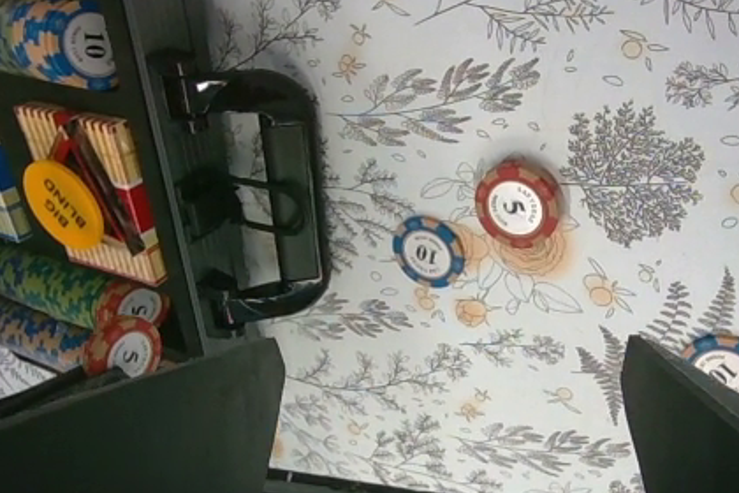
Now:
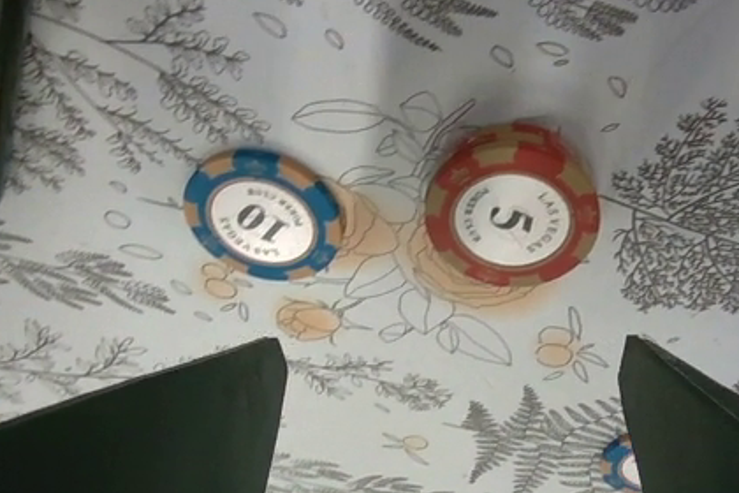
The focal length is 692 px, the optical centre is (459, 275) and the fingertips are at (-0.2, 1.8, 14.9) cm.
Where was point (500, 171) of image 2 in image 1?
[496, 184]
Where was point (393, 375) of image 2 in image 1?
[527, 339]
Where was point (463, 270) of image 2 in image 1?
[510, 244]
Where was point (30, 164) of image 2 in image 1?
[339, 258]
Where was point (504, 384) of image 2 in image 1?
[587, 328]
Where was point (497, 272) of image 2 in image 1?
[523, 239]
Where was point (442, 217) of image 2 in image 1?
[486, 217]
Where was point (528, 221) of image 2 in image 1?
[521, 205]
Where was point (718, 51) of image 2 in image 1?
[563, 92]
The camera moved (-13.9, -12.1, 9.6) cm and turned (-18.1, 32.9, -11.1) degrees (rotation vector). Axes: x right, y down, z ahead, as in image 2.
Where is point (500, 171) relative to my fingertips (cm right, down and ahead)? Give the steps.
In image 1: (496, 184)
Lens distortion: small
With the camera's turn undone = (496, 184) rotated by (18.1, -32.9, 11.1) degrees = (90, -130)
Parallax in x = 90 - 500 = -410 px
Pixels from centre = 90 - 459 = -369 px
Depth = (focal length · move right - pixels from centre · move ahead) / parallax = (692 · (-13.9) - (-369) · 9.6) / (-410) = (-9618.8 - (-3542.4)) / (-410) = -6076.4 / (-410) = 14.8 cm
Right of the camera = (x - centre x) · depth / focal length = (500 - 459) · 14.8 / 692 = 0.9 cm
Down from the camera = (y - centre y) · depth / focal length = (171 - 275) · 14.8 / 692 = -2.2 cm
Offset = (right, down, depth) - fingertips = (0.9, -2.2, 14.8) - (-0.2, 1.8, 14.9) = (1.1, -4.0, -0.1) cm
Between the fingers? no
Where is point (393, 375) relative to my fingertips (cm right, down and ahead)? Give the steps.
In image 1: (527, 339)
Lens distortion: small
With the camera's turn undone = (527, 339) rotated by (18.1, -32.9, 11.1) degrees = (105, 76)
Parallax in y = 76 - 375 = -299 px
Pixels from centre = 76 - 275 = -199 px
Depth = (focal length · move down - pixels from centre · move ahead) / parallax = (692 · (-12.1) - (-199) · 9.6) / (-299) = (-8373.2 - (-1910.4)) / (-299) = -6462.8 / (-299) = 21.6 cm
Right of the camera = (x - centre x) · depth / focal length = (393 - 459) · 21.6 / 692 = -2.1 cm
Down from the camera = (y - centre y) · depth / focal length = (375 - 275) · 21.6 / 692 = 3.1 cm
Offset = (right, down, depth) - fingertips = (-2.1, 3.1, 21.6) - (-0.2, 1.8, 14.9) = (-1.9, 1.3, 6.7) cm
Between the fingers? no
